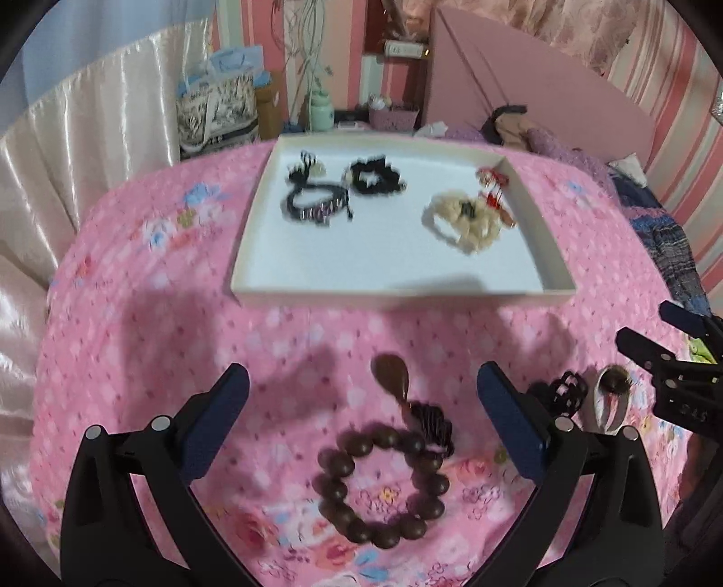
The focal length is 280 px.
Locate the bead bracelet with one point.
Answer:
(382,488)

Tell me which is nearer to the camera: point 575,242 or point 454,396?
point 454,396

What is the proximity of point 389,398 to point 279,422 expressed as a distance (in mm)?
85

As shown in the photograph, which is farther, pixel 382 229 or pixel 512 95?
pixel 512 95

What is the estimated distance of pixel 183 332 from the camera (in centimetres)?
20.9

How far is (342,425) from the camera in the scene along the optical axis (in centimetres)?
18.6

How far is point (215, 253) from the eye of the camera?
253mm

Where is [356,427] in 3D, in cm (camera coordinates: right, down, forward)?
(-0.3, 10.2, 18.6)

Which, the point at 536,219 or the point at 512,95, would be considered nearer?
the point at 536,219

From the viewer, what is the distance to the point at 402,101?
0.98 metres

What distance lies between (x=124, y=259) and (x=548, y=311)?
471 millimetres

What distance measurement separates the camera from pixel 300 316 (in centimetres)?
23.0

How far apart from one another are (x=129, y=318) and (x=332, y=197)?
246 mm

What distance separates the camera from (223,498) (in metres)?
0.14

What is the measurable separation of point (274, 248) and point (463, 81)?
3.371 ft

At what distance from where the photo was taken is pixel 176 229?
25.9 cm

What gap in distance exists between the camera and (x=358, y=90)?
911 mm

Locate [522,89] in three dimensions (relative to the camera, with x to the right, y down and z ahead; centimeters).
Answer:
(68.6, -84.6, 80.8)
